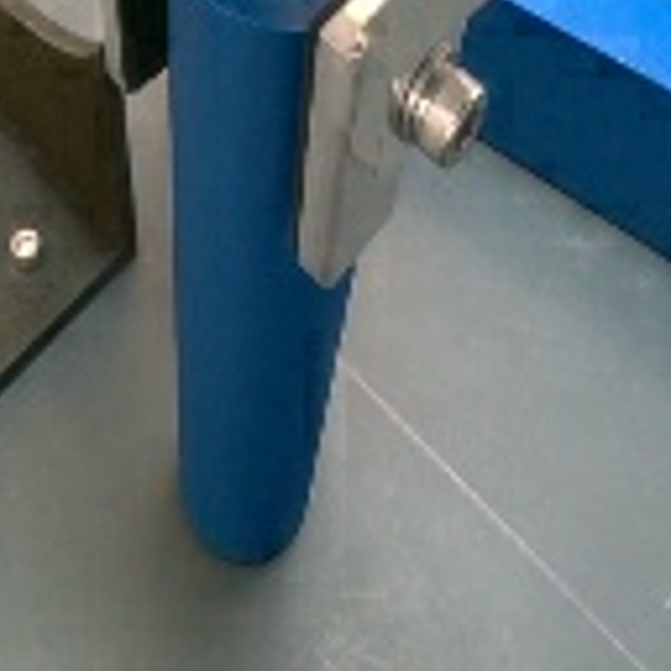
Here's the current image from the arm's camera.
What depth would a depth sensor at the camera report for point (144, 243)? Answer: 28.7 centimetres
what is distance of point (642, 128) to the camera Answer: 28.7 centimetres
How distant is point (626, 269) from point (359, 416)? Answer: 10.8 centimetres
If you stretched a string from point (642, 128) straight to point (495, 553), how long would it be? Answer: 11.8 centimetres
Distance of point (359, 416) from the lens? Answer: 26.8 centimetres
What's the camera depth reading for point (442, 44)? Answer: 11.6 centimetres
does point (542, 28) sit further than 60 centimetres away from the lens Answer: No
